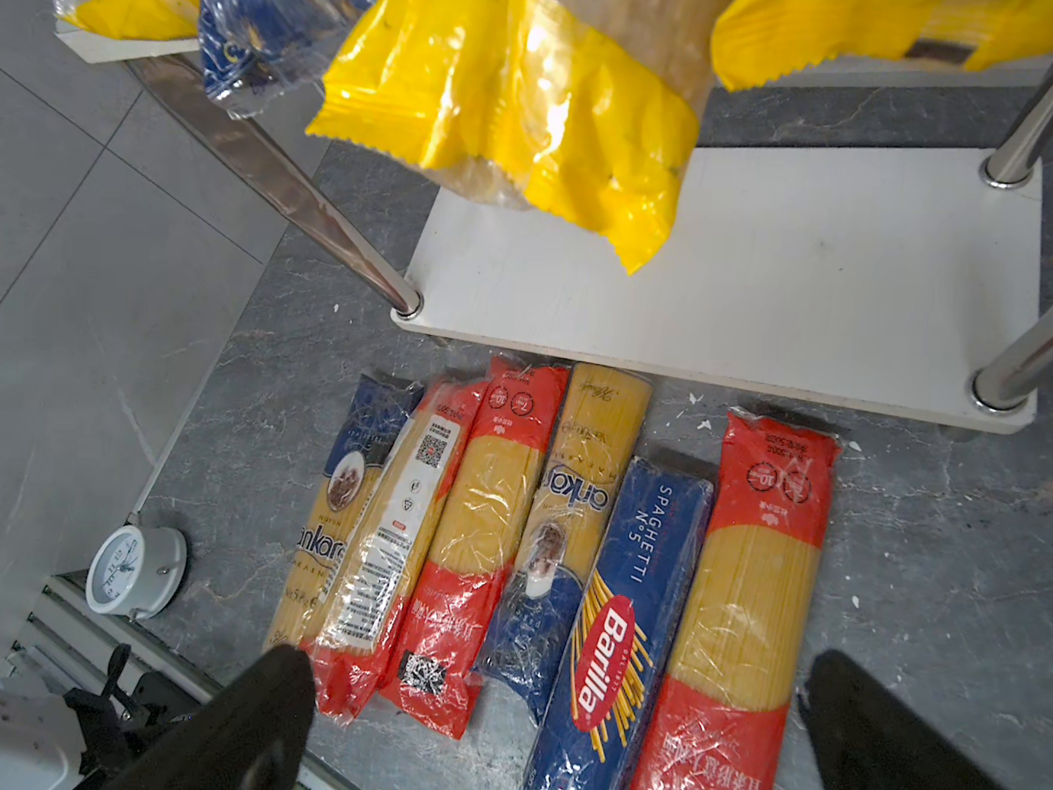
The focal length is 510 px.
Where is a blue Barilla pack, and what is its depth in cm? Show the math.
Location: (582, 761)
Edge pixels: (570, 644), (662, 675)
Size in pixels = √((662 − 570)² + (675 − 644)²) = 97 px
True size ≈ 6.6 cm
Depth = focal length × true size / size in pixels = 510 × 6.6 / 97 = 34.7 cm
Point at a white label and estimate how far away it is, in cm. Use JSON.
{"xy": [414, 490], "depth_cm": 44.4}
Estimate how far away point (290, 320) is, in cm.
64.2
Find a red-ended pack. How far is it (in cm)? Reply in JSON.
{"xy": [434, 685], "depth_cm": 40.3}
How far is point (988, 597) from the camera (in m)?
0.337
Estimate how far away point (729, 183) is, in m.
0.432
